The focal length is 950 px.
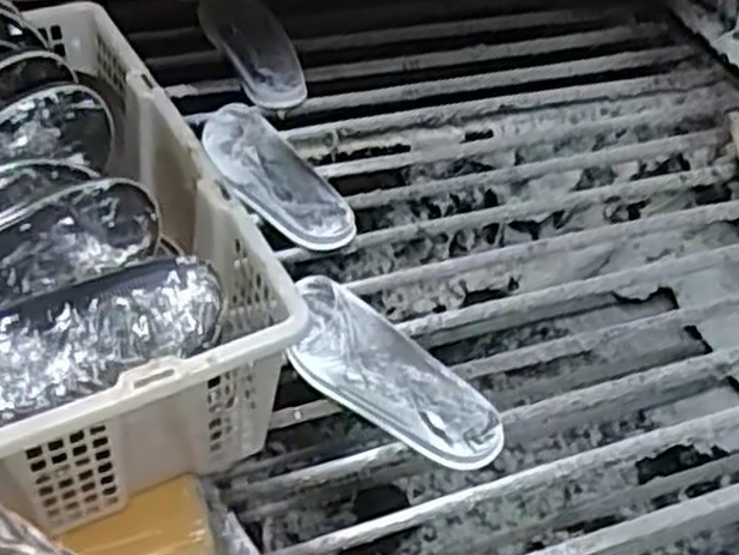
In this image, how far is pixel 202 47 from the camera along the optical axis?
1.260m

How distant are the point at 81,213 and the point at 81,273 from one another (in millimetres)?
44

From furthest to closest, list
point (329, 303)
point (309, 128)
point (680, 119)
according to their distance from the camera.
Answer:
point (680, 119), point (309, 128), point (329, 303)

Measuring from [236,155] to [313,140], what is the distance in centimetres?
13.8

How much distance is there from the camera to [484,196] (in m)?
1.282

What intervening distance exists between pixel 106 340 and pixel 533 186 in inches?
29.70

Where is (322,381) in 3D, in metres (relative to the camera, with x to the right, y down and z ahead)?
(-0.042, 0.093, 0.851)

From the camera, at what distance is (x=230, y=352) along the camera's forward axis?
2.014 feet

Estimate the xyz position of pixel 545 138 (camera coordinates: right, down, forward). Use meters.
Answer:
(0.231, -0.183, 1.242)

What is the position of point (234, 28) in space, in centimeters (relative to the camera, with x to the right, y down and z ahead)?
(-17.9, -33.1, 125.6)

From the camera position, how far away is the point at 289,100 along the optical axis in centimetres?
117.6

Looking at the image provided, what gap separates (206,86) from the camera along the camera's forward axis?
119.1cm

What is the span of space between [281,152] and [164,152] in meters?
0.285

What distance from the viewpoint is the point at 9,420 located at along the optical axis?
1.911 ft

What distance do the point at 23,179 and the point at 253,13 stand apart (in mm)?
611

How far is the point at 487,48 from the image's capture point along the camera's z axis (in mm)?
1354

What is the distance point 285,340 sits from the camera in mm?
631

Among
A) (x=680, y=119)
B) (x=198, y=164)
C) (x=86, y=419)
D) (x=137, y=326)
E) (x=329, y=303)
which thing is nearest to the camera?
(x=86, y=419)

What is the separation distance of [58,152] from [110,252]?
9.6cm

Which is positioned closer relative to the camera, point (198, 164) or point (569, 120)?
point (198, 164)

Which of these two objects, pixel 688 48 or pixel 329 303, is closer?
pixel 329 303

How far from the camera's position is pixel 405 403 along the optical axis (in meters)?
0.837

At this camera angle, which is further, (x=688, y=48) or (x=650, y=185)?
(x=688, y=48)
